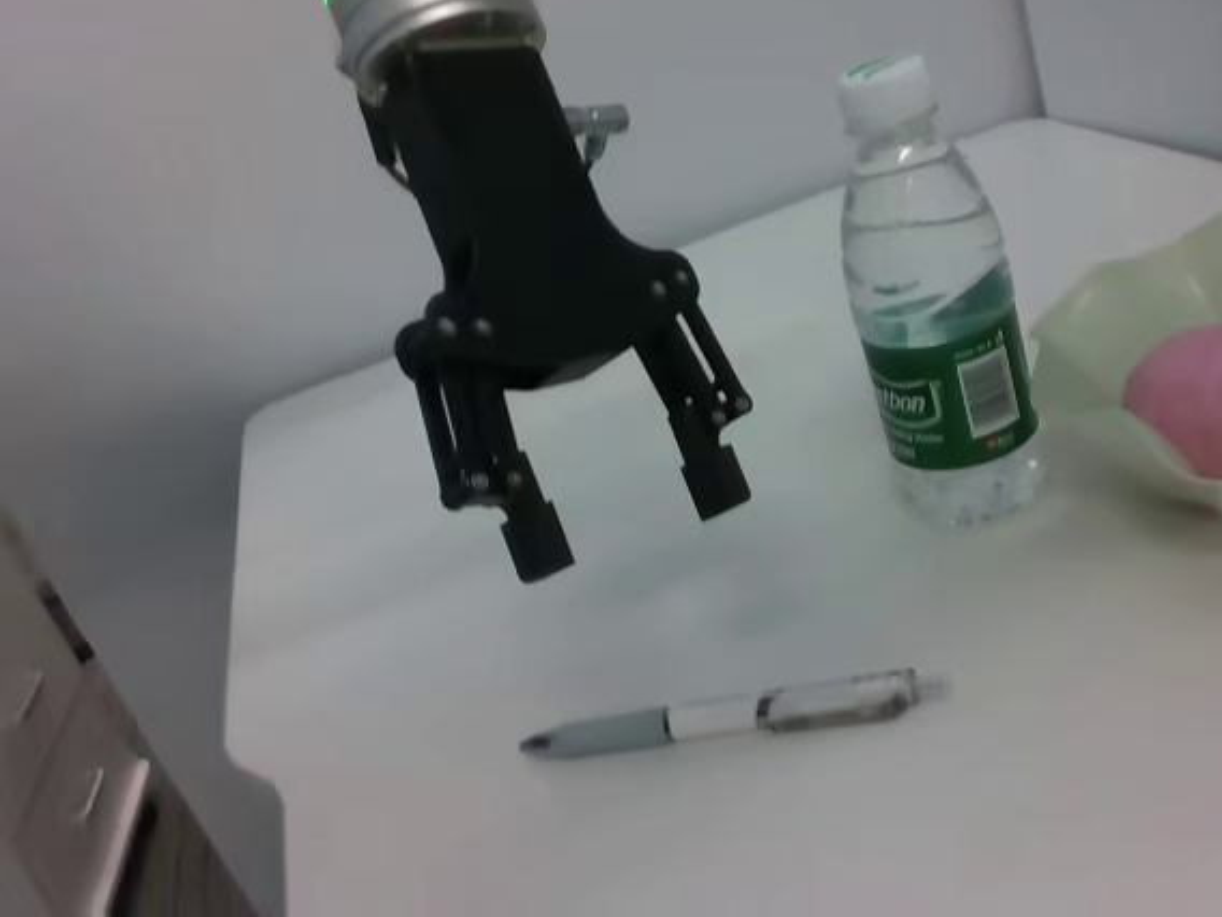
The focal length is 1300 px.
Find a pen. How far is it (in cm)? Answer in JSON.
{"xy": [741, 715], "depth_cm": 43.4}
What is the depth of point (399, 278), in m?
0.864
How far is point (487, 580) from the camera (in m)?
0.576
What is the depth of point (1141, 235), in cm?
70.7
